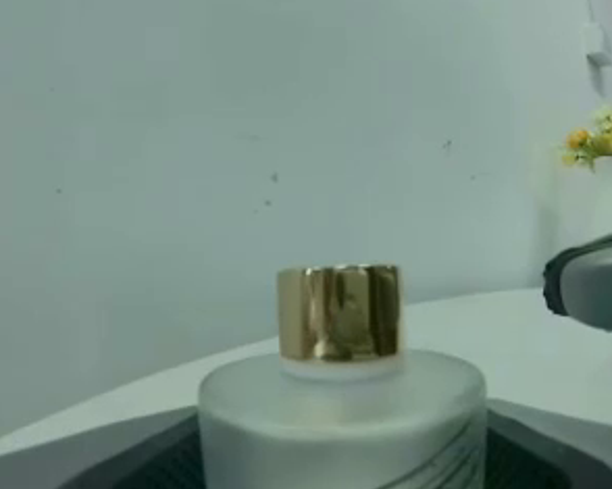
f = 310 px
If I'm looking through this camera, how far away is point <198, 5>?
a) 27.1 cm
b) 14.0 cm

a

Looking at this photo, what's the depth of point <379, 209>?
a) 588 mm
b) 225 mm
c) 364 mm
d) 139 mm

c

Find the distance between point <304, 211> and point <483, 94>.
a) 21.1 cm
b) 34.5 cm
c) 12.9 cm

b

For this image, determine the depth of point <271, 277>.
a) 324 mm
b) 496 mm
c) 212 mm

a

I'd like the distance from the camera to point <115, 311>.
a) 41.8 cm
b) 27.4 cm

b

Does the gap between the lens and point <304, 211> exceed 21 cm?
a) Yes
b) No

a

